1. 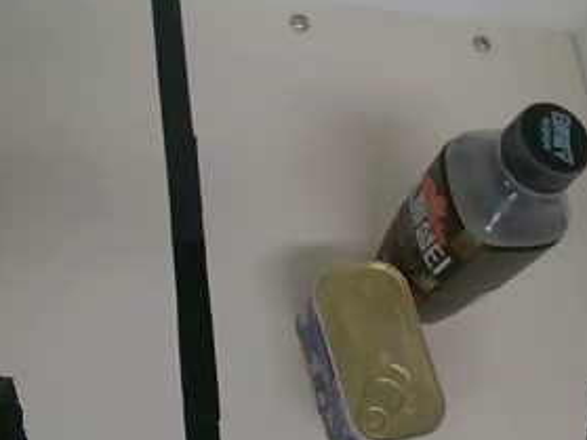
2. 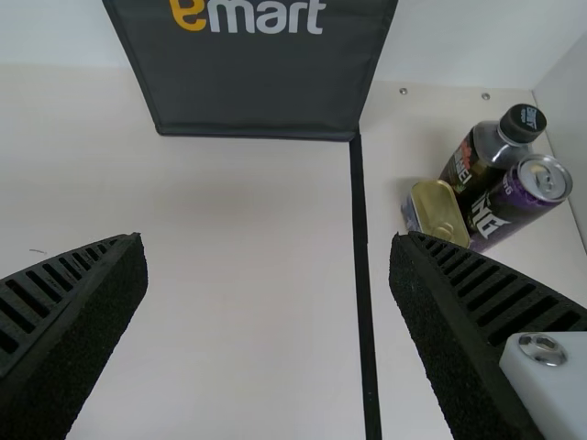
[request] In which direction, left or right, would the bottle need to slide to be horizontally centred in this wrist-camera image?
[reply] left
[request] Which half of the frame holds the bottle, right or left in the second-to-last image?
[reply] right
